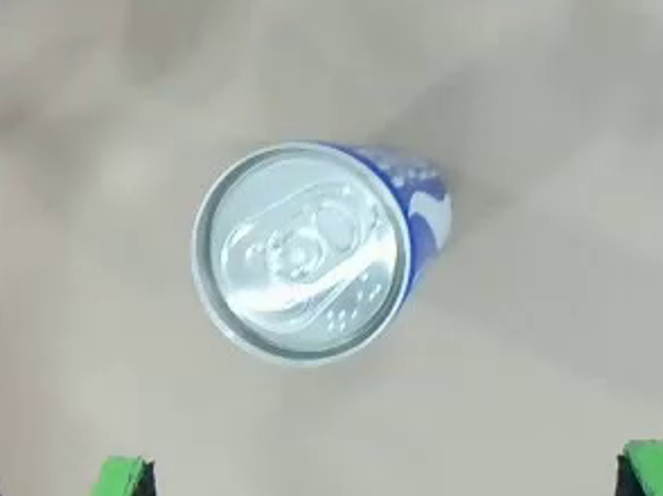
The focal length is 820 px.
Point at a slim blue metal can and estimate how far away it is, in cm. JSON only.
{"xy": [305, 251], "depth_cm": 18.7}
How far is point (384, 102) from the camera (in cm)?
30.9
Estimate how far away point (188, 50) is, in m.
0.318
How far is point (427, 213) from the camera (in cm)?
23.0
